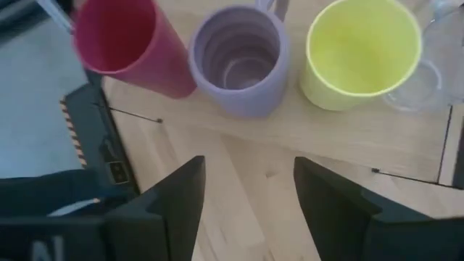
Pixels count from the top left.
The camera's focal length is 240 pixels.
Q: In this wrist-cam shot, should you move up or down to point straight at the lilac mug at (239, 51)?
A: up
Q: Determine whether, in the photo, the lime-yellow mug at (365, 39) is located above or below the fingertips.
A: above
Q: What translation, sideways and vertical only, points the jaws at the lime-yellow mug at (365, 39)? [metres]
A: 0.114 m right / 0.058 m up
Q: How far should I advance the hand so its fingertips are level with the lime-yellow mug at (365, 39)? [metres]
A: 0.139 m
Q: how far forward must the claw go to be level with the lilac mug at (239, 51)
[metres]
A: 0.173 m
